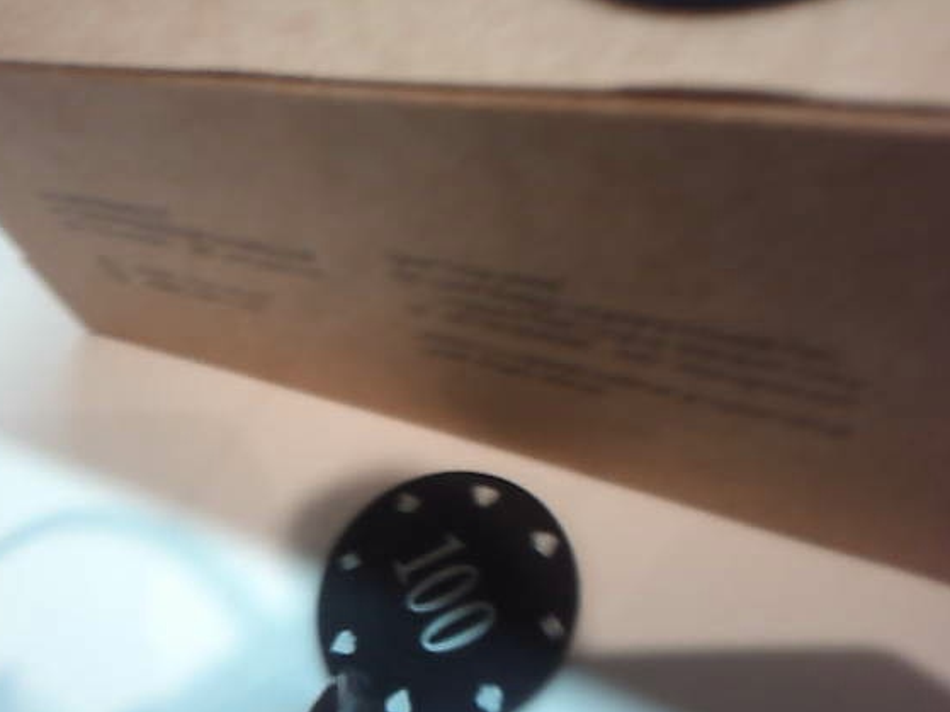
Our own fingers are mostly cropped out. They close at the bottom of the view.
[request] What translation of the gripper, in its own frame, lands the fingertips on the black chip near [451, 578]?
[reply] Right 1.3 cm; up 0.0 cm; forward 1.9 cm.
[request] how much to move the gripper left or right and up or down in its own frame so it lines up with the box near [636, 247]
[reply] Right 3.0 cm; up 5.3 cm.
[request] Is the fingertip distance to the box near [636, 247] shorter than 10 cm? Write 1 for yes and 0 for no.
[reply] 1
